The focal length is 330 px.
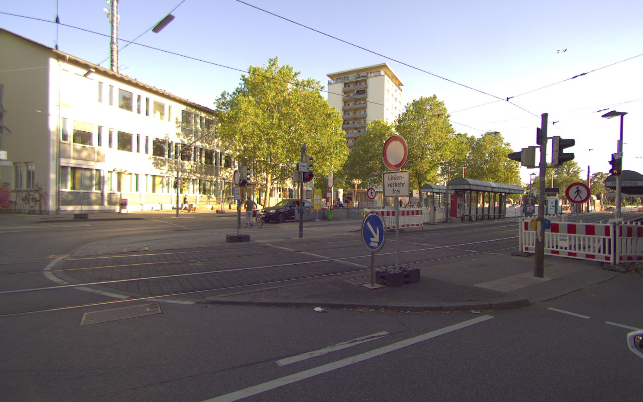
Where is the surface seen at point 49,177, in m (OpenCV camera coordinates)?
(-21.20, -1.96, 25.51)

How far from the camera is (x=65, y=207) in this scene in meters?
26.6

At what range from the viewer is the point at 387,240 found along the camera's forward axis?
1288 cm

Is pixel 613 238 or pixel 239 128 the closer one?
pixel 613 238

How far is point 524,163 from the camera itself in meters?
7.15

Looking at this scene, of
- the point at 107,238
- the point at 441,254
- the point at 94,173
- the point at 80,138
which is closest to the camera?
the point at 441,254

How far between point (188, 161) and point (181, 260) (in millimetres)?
33490

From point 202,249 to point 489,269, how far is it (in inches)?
306

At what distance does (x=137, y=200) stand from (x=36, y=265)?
92.6ft

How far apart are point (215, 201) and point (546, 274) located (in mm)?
40679

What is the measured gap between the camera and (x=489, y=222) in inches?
922

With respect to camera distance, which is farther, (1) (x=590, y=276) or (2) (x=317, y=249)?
(2) (x=317, y=249)

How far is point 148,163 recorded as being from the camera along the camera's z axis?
33661mm

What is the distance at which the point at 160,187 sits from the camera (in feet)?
117

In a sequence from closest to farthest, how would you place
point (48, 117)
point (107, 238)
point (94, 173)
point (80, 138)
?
point (107, 238) < point (48, 117) < point (94, 173) < point (80, 138)

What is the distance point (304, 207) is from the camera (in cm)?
2255

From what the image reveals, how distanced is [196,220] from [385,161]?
17438mm

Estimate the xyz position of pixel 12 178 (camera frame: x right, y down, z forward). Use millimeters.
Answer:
(-25835, -2024, 27397)

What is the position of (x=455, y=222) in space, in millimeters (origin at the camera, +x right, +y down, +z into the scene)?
(8416, 1165, 21076)

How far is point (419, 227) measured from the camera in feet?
57.6

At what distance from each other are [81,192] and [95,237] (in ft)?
65.1

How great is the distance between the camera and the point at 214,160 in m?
43.3
